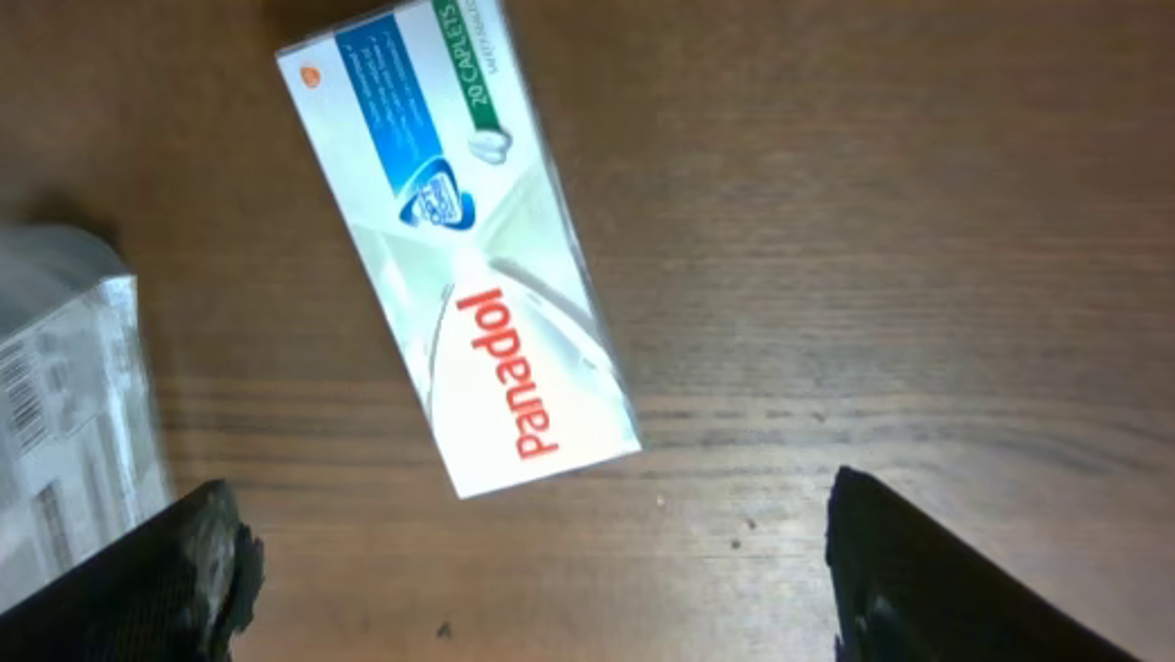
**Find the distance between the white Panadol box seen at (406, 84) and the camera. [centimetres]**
Approximately 16.3 cm

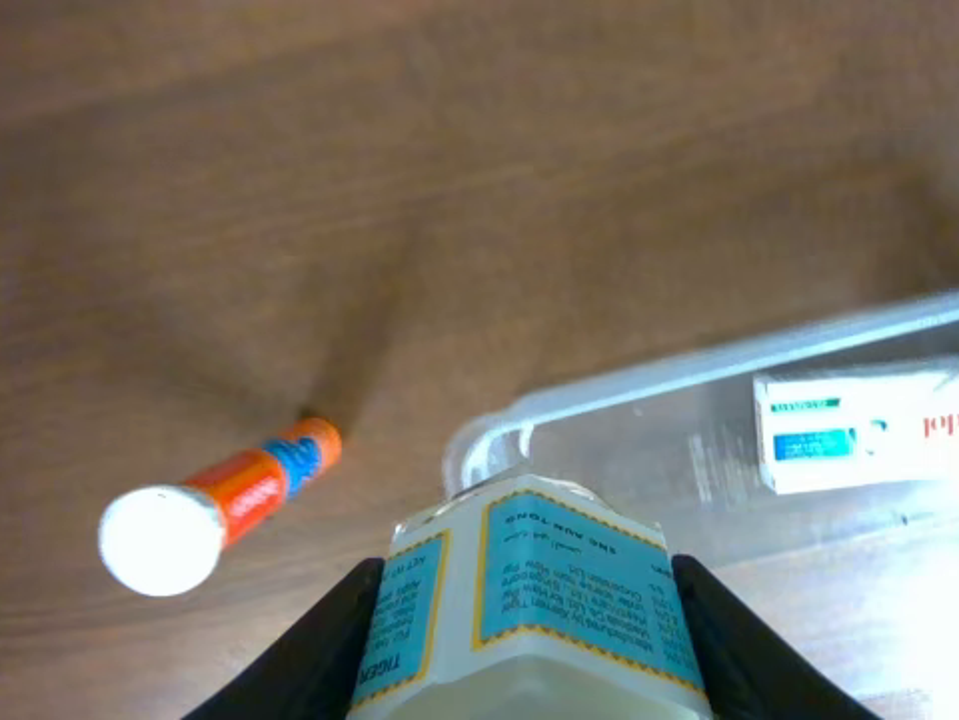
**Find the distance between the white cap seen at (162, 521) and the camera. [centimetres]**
Approximately 19.5 cm

